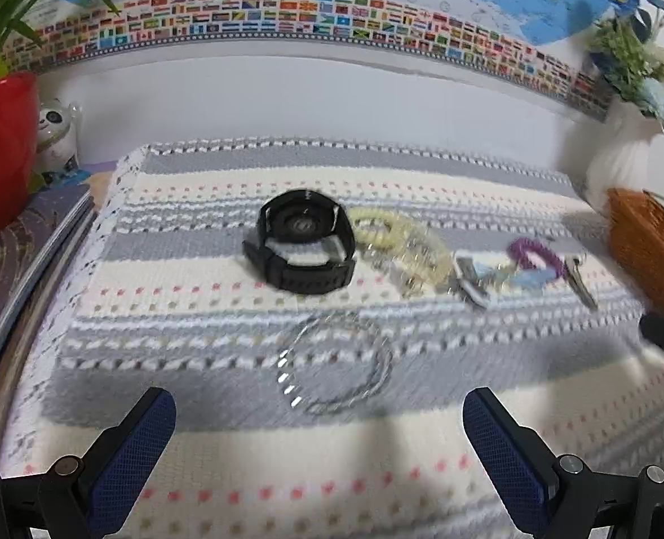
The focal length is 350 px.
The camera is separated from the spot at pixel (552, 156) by 434 millimetres.
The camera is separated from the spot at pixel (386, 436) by 146 millimetres.
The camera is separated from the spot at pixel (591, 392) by 168 millimetres.
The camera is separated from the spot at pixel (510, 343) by 195 millimetres.
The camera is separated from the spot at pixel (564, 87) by 360 millimetres.
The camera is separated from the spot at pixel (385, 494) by 124 millimetres.
